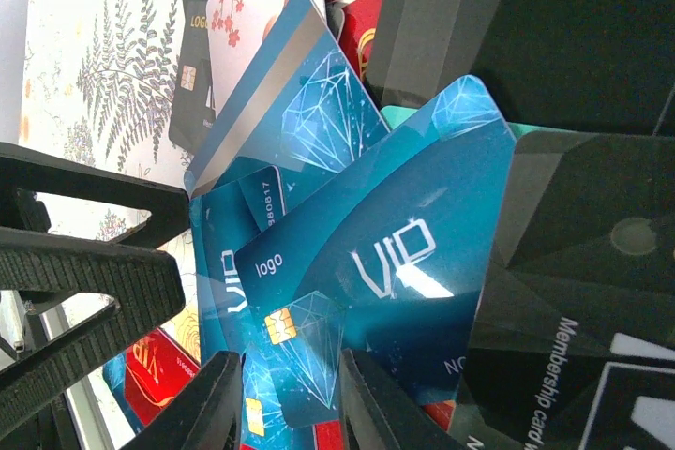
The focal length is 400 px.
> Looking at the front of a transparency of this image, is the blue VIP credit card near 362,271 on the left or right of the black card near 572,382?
left
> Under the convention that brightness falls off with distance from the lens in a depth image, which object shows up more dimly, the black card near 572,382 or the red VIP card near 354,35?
the red VIP card
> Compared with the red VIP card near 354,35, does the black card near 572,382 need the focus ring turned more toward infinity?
no
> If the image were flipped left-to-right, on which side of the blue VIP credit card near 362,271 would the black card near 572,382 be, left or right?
left
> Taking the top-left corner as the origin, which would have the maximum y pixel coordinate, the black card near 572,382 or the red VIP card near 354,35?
the black card
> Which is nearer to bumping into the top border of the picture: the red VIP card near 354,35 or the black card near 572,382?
the red VIP card
